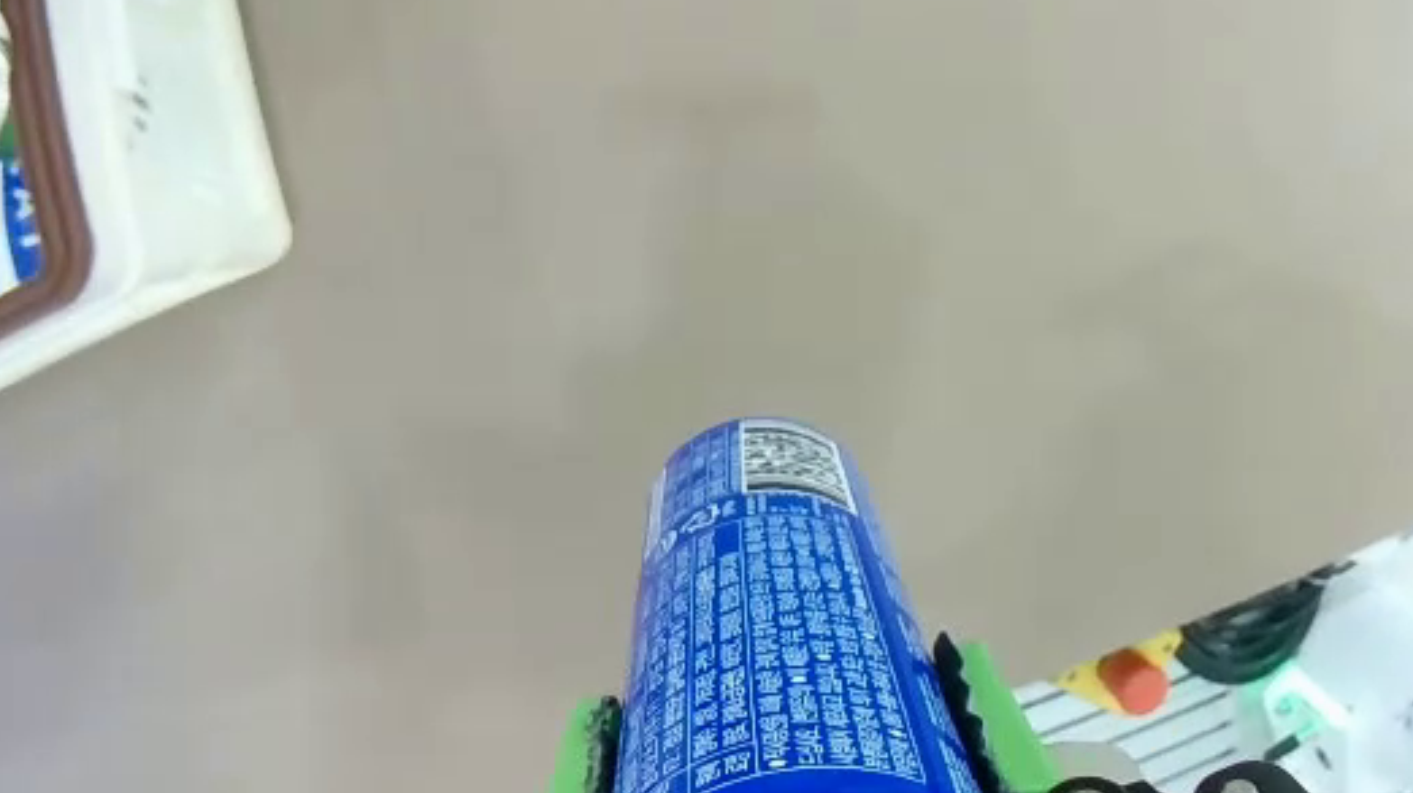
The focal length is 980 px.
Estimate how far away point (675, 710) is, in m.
0.120
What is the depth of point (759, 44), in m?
0.443
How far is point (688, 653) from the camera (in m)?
0.131
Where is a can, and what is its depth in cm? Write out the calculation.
Pixel: (775, 672)
Edge pixels: (618, 753), (951, 711)
Span in the image = sqrt((951 - 618)^2 + (753 - 711)^2) = 336 px
Physical span: about 4.4 cm
Depth = focal length * physical span / span in the image = 980 * 4.4 / 336 = 12.8 cm
